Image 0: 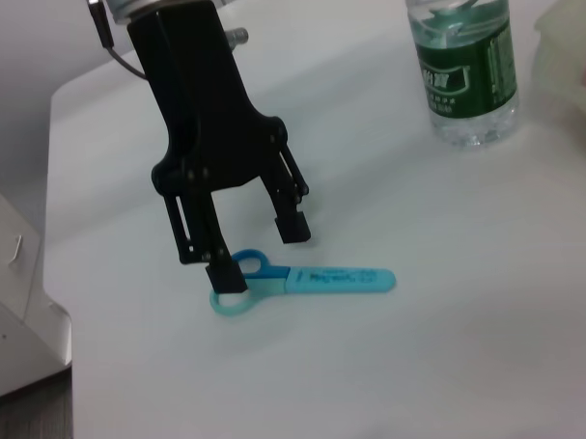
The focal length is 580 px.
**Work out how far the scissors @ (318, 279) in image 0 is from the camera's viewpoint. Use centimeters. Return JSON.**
{"estimate_cm": 35.4}

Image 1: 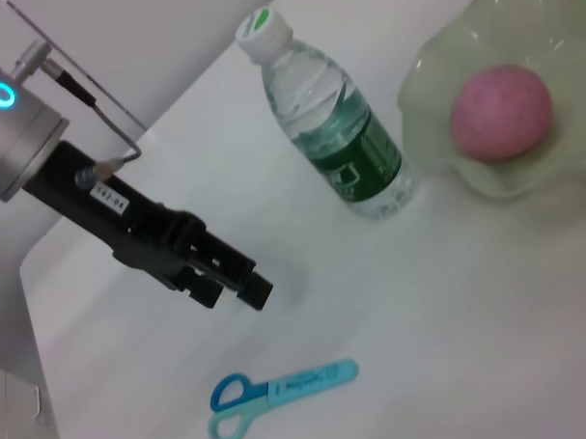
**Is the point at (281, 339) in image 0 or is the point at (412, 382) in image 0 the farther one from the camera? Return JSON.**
{"estimate": "point at (281, 339) in image 0"}

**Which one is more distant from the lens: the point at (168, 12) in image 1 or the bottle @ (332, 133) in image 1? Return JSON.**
{"estimate": "point at (168, 12) in image 1"}

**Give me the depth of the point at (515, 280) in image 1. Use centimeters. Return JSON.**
{"estimate_cm": 35.8}

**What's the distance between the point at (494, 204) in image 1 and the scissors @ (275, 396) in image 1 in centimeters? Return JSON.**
{"estimate_cm": 20.0}

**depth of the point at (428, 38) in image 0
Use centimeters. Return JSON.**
{"estimate_cm": 35.4}

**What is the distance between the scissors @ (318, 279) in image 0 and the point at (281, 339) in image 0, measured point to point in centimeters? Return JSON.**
{"estimate_cm": 4.2}

